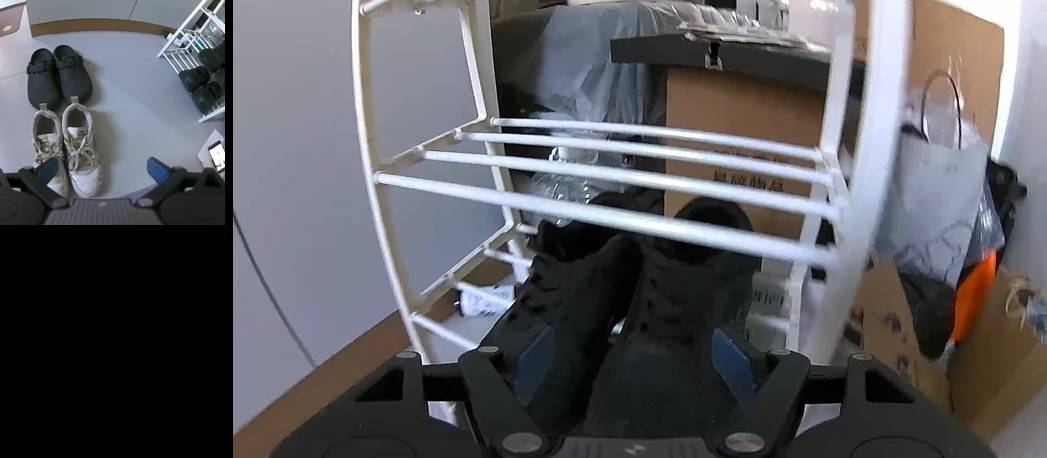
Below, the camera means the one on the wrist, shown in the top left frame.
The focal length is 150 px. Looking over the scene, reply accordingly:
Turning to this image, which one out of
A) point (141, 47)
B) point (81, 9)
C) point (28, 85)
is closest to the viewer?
point (28, 85)

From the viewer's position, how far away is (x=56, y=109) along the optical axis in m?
0.50

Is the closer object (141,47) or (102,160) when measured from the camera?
(102,160)

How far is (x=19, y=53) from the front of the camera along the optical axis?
55.1cm

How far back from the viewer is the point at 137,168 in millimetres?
499

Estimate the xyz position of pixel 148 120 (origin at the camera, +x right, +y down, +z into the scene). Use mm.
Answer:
(145, 34, 582)

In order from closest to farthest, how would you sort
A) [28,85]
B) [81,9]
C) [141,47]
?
[28,85] < [81,9] < [141,47]

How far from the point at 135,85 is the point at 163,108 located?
0.16 m

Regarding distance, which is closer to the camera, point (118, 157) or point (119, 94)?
point (118, 157)

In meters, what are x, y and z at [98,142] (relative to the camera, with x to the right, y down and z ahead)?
(-0.048, 0.103, 0.500)

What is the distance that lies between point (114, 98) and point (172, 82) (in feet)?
1.12

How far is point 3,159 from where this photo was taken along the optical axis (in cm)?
38.3

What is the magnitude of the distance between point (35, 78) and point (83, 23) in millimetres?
403

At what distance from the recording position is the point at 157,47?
0.79 meters

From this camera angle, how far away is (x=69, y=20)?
590mm

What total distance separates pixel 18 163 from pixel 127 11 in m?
0.83

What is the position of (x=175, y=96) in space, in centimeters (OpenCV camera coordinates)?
(30.9, -8.0, 67.4)

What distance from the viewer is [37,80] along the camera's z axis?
1.480 feet

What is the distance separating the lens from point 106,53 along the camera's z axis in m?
0.66

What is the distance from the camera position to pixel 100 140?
0.50 meters

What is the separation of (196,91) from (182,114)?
13.1 centimetres

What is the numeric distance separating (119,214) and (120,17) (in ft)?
2.68

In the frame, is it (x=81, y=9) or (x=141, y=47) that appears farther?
(x=141, y=47)
